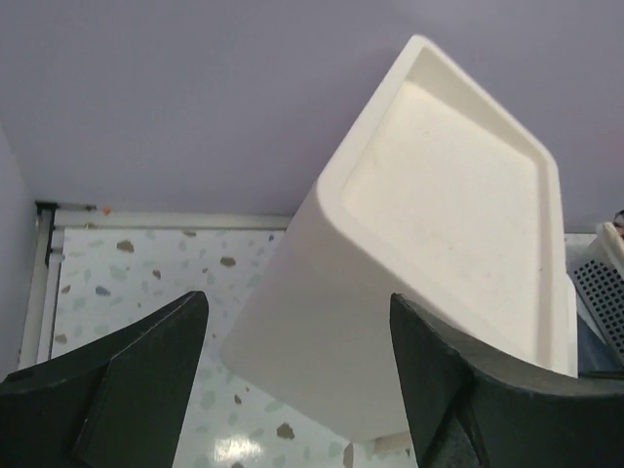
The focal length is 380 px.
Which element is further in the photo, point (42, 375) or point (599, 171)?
point (599, 171)

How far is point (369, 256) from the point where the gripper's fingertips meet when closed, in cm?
5.9

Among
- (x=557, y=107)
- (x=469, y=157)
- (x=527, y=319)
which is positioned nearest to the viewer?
(x=527, y=319)

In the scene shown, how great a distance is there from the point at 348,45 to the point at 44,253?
1.280ft

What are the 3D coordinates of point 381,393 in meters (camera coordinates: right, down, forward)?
(0.050, 0.123, 0.297)

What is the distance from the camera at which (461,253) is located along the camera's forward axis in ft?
0.870

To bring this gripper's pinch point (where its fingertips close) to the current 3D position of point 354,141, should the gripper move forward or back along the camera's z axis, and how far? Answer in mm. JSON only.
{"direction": "forward", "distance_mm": 82}

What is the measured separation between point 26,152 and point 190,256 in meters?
0.191

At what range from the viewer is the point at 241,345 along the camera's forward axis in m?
0.354

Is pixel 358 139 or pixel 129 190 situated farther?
pixel 129 190

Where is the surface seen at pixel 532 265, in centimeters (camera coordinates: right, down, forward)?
(16.5, 2.2, 28.9)

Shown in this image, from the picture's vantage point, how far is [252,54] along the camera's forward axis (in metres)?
0.339

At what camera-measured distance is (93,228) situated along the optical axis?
1.433 feet

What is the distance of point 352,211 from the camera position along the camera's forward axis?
24.7 centimetres

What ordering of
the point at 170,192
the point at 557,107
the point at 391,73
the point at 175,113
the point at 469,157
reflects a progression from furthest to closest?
1. the point at 557,107
2. the point at 170,192
3. the point at 175,113
4. the point at 469,157
5. the point at 391,73

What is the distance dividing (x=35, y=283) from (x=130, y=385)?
1.317 feet

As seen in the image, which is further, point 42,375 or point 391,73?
point 391,73

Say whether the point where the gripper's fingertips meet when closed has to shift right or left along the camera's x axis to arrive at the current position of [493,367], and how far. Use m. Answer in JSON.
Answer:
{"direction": "right", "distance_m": 0.044}

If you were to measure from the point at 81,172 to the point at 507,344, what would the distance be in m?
0.432

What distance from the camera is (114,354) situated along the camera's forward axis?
0.276 feet

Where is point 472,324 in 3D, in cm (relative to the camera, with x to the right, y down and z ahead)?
(7.9, 4.5, 19.5)

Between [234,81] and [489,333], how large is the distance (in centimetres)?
30.6

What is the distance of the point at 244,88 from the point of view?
36.7 cm

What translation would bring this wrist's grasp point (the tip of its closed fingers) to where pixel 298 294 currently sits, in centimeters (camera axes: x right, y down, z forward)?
(-0.5, 1.3, 10.2)

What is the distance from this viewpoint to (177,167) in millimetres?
432

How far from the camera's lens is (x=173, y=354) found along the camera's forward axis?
11.1 cm

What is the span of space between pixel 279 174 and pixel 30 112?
255 mm
